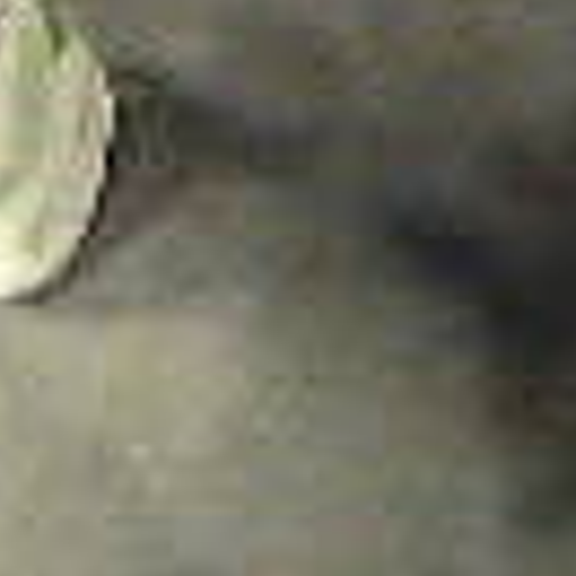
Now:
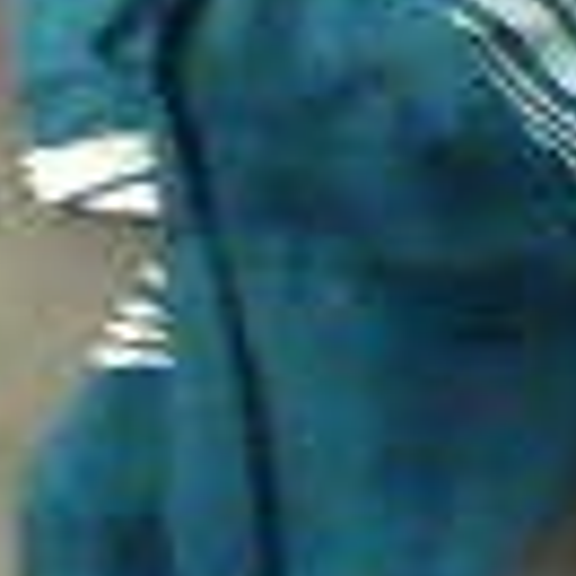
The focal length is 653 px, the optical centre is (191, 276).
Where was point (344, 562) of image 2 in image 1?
out of view
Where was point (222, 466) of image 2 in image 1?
out of view
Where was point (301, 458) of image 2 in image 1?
out of view
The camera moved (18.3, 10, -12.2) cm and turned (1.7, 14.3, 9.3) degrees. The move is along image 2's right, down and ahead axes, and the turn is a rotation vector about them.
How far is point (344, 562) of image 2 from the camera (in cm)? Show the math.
Same point in image 1: out of view, so can't triangulate
Estimated depth ~ 18.0 cm
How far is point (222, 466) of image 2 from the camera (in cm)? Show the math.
Same point in image 1: out of view, so can't triangulate
Estimated depth ~ 18.8 cm
